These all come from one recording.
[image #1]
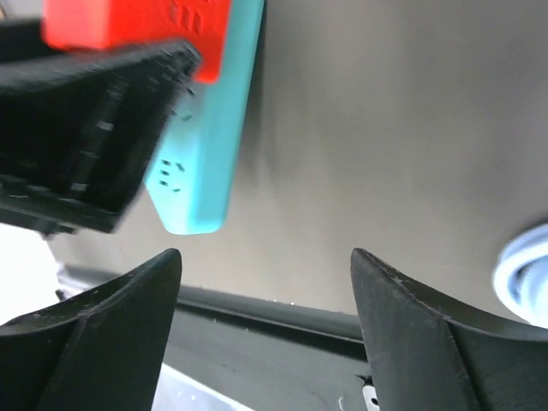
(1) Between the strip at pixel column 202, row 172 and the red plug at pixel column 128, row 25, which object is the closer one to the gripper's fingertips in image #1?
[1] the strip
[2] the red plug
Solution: [1]
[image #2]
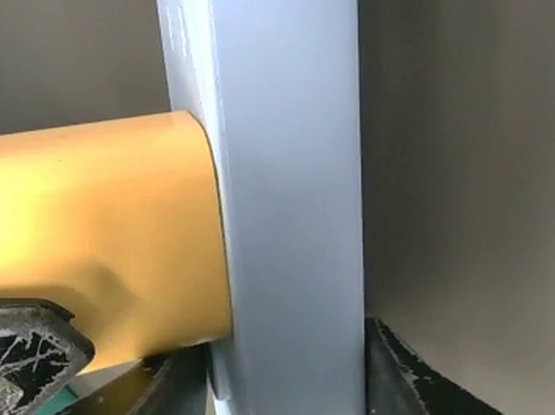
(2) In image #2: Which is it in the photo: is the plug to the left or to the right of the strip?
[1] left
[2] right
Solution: [1]
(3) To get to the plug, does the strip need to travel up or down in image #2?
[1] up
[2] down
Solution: [2]
